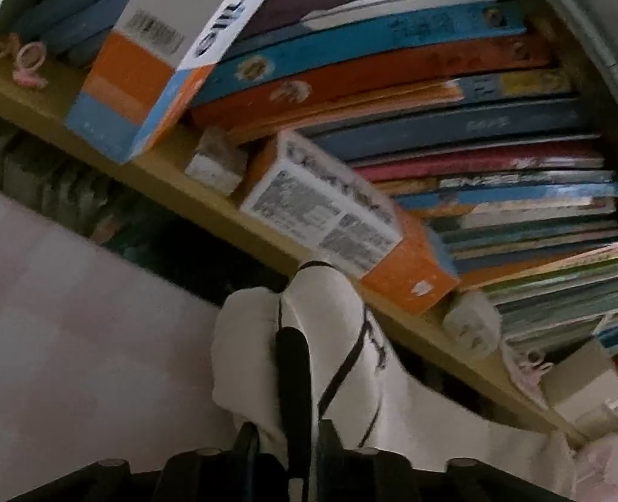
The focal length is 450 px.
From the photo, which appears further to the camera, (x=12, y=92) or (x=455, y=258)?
(x=455, y=258)

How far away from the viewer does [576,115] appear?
26.7cm

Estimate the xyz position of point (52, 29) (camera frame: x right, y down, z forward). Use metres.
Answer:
(-0.154, -0.146, 0.220)

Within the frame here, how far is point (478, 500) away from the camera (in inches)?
2.68

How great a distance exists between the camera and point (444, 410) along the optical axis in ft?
0.776

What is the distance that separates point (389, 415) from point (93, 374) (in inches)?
4.97

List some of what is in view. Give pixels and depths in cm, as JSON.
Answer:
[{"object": "wooden bookshelf", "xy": [146, 169], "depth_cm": 21.6}, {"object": "black line drawing", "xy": [349, 355], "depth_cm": 17.9}]

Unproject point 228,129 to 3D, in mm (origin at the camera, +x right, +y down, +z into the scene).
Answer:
(-49, -77, 270)

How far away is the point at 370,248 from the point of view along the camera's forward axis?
262mm

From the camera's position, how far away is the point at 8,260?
0.169 m

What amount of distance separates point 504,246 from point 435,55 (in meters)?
0.166

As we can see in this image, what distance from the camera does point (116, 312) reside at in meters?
0.191

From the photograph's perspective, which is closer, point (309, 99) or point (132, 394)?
point (132, 394)

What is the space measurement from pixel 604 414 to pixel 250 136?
1.487 feet

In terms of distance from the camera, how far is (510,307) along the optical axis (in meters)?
0.362

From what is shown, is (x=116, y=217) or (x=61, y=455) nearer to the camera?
(x=61, y=455)

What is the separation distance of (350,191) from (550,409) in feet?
0.989

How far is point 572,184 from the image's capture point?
28.9 cm
